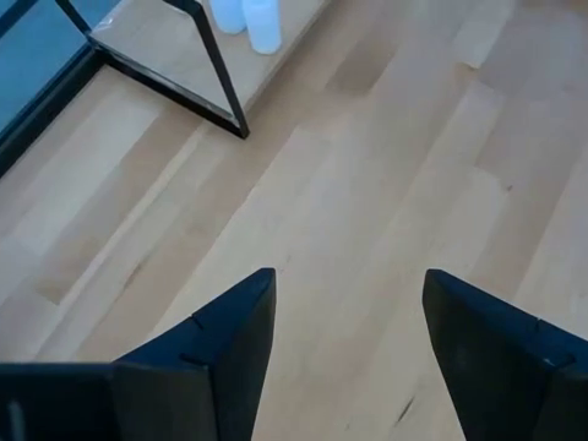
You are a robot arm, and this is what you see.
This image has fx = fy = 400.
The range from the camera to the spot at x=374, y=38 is 474 mm.
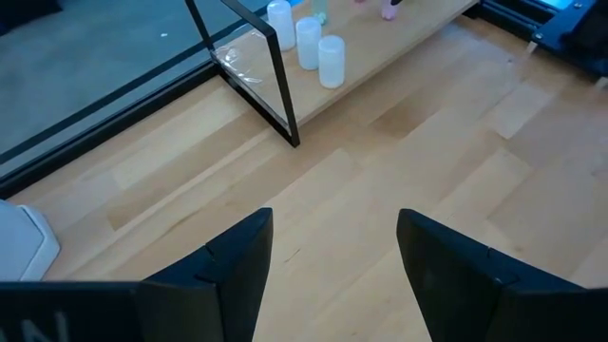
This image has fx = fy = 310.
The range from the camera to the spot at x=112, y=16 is 2118 mm.
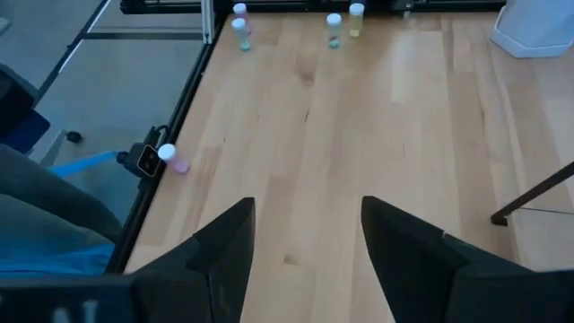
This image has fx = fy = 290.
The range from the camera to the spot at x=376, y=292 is 374 mm.
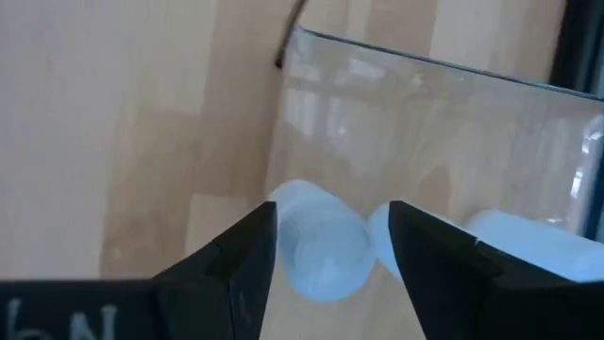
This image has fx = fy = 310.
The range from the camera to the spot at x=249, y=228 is 87 mm.
